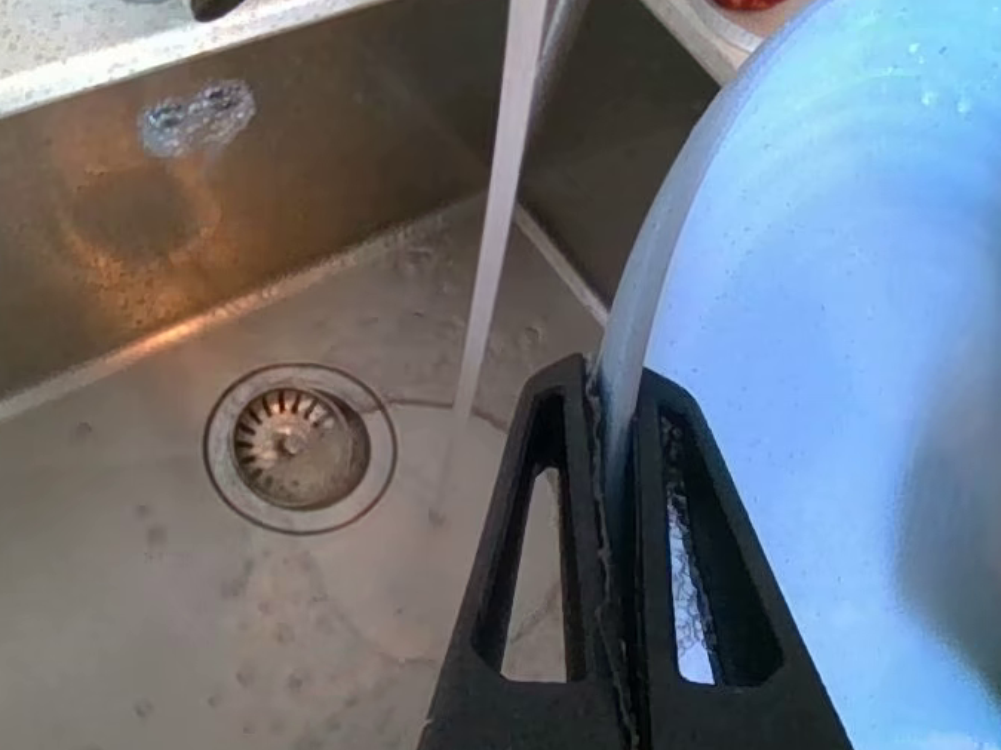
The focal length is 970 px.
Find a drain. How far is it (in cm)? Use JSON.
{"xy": [298, 435], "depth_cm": 56.7}
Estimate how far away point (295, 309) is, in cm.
60.3
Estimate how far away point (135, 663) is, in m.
0.490
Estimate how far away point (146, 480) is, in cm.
53.3
